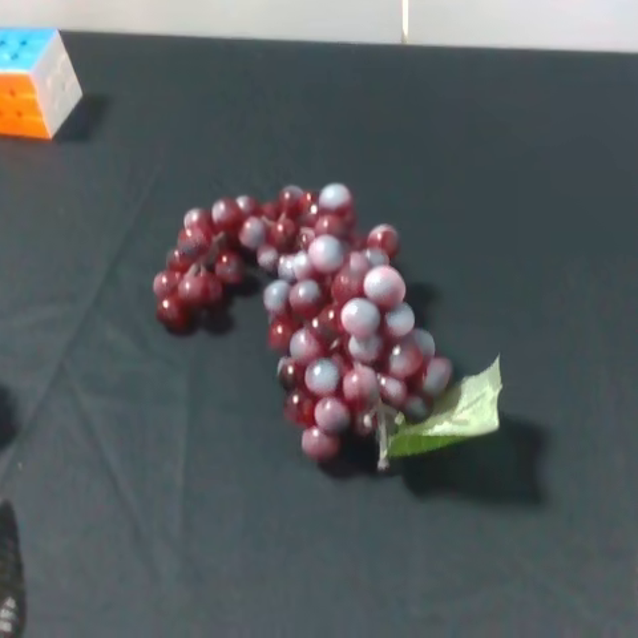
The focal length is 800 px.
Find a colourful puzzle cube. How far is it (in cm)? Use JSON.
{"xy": [16, 73], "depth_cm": 52.7}
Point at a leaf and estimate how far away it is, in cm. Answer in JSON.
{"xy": [464, 412], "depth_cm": 39.4}
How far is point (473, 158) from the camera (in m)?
0.554
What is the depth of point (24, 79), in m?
0.528
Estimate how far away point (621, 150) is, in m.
0.544
